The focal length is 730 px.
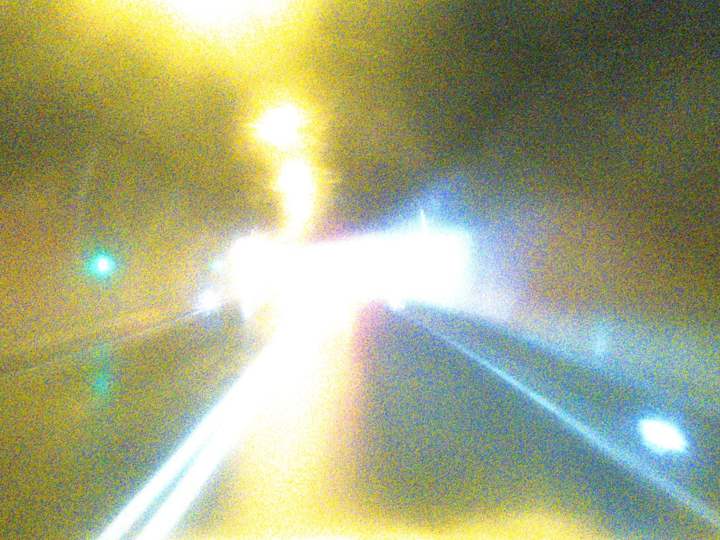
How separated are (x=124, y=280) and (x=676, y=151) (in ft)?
54.2

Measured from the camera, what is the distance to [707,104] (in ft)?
25.4

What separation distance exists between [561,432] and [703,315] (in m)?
2.07

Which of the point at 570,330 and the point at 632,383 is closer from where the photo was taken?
the point at 632,383

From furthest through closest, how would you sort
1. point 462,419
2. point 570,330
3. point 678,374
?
point 570,330, point 678,374, point 462,419

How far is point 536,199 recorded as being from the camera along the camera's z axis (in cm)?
1452

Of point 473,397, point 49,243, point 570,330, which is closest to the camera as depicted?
point 473,397

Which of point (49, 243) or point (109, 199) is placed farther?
point (109, 199)

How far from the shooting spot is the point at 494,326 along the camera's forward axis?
18.1m

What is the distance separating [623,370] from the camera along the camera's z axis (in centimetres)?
992

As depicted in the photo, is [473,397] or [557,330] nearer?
[473,397]

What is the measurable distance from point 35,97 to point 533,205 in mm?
10037

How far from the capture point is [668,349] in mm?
8734

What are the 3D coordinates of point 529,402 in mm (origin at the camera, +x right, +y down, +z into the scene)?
(2079, 1543, 8882)

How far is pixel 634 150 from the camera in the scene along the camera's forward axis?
987cm

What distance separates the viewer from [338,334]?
31043mm

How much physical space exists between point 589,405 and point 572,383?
1.45 metres

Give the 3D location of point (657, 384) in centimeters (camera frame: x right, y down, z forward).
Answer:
(361, 133, 878)

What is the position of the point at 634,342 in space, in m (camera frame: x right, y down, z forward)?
(3.72, 0.93, 9.79)

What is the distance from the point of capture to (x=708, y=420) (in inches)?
276

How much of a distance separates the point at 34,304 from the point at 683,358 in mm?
12400

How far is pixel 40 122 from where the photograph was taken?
14.5m

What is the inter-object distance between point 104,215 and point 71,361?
8374mm
